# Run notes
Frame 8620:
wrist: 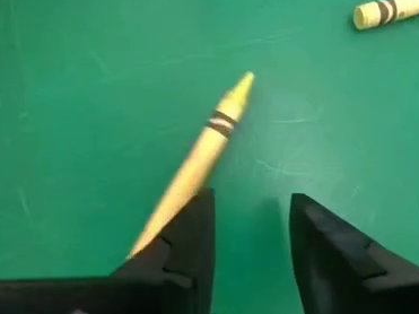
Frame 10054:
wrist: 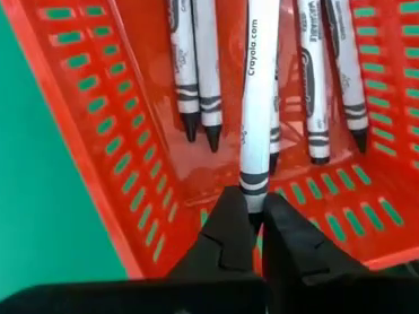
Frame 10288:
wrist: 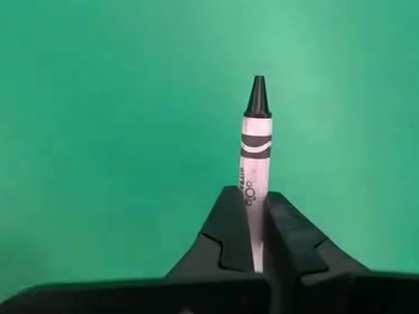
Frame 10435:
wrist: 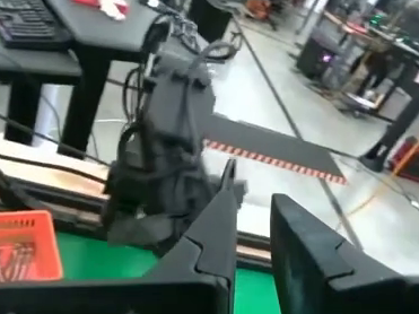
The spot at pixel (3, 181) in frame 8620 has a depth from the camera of 14 centimeters.
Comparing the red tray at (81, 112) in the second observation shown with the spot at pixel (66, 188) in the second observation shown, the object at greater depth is the spot at pixel (66, 188) in the second observation shown.
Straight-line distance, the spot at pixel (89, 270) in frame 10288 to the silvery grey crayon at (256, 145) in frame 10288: 18 centimeters.
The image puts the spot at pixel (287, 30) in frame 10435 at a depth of 545 centimeters.
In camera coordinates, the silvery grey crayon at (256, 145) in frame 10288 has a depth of 10 centimeters.
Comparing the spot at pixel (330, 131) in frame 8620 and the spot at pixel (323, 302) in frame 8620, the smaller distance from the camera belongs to the spot at pixel (323, 302) in frame 8620.
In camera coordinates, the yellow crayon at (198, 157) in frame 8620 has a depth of 13 centimeters.
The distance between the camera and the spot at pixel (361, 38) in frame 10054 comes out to 14 centimeters.
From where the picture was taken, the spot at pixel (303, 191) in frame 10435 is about 261 centimeters away.
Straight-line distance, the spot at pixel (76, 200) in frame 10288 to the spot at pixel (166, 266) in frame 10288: 7 centimeters.
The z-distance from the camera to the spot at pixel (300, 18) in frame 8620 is 14 centimeters.
